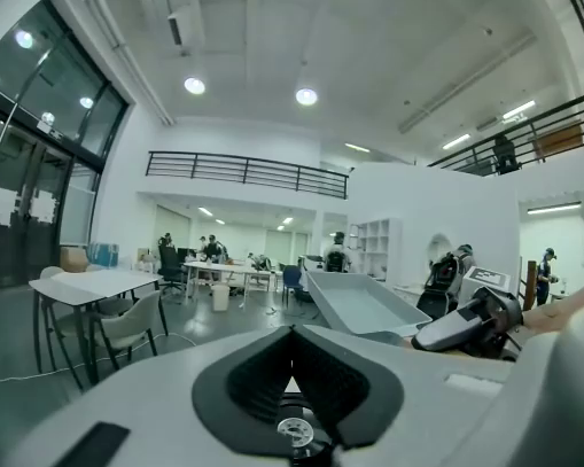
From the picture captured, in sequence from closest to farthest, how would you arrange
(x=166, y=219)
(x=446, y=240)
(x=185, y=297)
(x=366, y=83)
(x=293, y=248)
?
(x=446, y=240) < (x=185, y=297) < (x=366, y=83) < (x=166, y=219) < (x=293, y=248)

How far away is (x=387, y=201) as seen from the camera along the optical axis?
10.589 ft

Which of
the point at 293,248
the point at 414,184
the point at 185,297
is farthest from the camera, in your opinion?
the point at 293,248

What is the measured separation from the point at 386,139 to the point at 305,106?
2.980 metres

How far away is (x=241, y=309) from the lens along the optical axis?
2.908 metres

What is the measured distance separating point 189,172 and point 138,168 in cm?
156.4

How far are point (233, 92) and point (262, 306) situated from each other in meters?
5.744

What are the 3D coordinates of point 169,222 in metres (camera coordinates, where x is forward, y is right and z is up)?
(5.849, -4.667, 0.463)

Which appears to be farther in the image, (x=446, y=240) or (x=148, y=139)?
(x=148, y=139)

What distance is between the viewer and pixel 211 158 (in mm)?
4523

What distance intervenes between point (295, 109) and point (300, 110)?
0.146m

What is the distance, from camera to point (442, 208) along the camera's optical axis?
202.6 centimetres

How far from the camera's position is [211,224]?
26.195 feet

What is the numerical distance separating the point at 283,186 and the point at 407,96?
4678mm

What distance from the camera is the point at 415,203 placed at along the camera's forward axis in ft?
8.259

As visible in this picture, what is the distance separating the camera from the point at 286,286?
361.6 cm

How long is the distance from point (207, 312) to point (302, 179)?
406.1cm

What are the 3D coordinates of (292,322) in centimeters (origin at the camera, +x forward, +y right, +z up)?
(259.1, -0.1, -143.3)

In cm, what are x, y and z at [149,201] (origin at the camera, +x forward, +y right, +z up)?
(461.2, -450.9, 105.1)

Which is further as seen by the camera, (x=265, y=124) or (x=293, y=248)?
(x=293, y=248)

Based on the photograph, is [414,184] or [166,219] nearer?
[414,184]

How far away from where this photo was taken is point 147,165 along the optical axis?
4174 millimetres

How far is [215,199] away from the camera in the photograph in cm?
446.6
